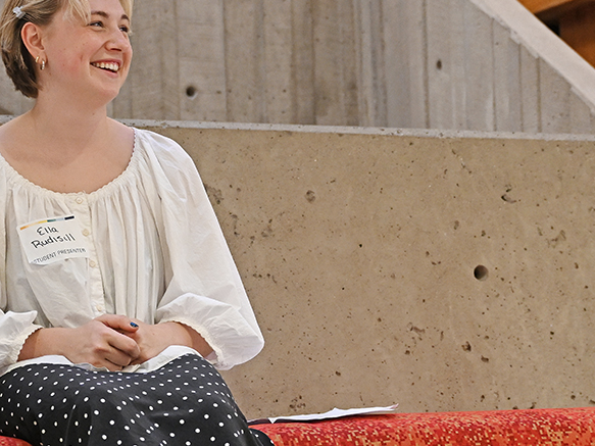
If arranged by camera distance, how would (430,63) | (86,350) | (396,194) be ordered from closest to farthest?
(86,350), (396,194), (430,63)

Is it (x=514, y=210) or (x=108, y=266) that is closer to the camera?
(x=108, y=266)

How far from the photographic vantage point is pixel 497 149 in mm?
3283

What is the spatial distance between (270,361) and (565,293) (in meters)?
0.75

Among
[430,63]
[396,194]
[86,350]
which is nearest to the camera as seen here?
[86,350]

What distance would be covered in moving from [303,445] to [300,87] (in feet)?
9.33

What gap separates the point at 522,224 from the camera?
329 centimetres

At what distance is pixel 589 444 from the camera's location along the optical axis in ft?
8.11

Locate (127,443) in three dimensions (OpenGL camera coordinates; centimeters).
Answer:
(-23, -30, -191)

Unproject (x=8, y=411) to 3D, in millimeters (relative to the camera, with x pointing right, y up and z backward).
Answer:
(-447, -292, -2144)

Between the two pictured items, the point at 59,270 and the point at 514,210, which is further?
the point at 514,210

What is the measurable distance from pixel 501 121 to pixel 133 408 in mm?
2425

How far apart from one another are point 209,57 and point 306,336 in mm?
1938

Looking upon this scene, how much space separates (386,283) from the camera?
3153mm

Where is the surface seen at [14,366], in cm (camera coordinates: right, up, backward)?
(-46, -23, -224)

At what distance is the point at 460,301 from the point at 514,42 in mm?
1170

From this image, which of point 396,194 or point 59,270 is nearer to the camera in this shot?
point 59,270

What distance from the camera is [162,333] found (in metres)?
2.35

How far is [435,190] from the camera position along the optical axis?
10.5ft

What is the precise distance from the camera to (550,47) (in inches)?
159

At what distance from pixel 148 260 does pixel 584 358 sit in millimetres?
1264

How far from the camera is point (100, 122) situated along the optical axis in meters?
2.60

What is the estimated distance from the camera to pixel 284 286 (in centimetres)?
305
